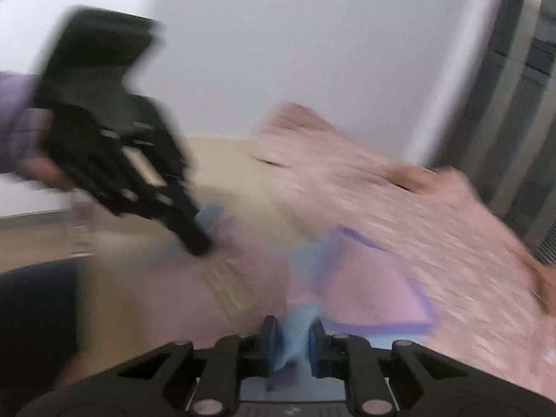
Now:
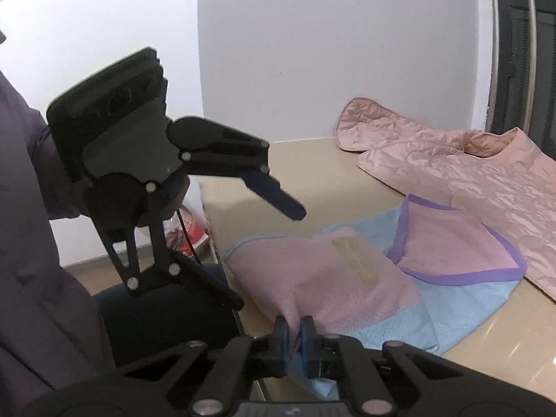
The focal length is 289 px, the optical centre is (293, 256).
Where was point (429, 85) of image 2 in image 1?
[377, 106]
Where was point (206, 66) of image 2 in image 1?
hidden
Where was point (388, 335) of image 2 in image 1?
hidden
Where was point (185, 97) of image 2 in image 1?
hidden
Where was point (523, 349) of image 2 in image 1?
out of view
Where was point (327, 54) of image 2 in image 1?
[278, 53]
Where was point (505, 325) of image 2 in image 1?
hidden
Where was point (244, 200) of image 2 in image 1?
hidden
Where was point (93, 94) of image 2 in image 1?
moved
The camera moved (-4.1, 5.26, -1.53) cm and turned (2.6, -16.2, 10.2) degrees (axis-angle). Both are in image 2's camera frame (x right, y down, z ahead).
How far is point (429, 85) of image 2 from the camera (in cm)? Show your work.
Same point in image 1: (377, 106)
Lens distortion: too large to triangulate
Estimated depth: about 67.5 cm
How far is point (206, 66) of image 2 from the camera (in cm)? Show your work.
Same point in image 1: hidden, so can't triangulate
Estimated depth: about 48.3 cm
